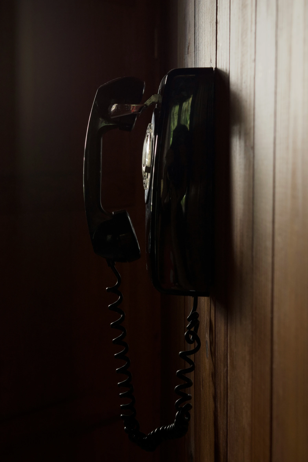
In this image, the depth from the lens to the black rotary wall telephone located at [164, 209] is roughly 50.5 cm.
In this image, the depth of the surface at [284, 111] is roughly 38.6 cm.
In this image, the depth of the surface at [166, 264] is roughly 51.7 cm.
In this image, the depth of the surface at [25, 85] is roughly 73.6 cm.
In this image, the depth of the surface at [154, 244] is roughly 52.1 cm.
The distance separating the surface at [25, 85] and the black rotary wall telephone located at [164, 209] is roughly 34.8 cm.
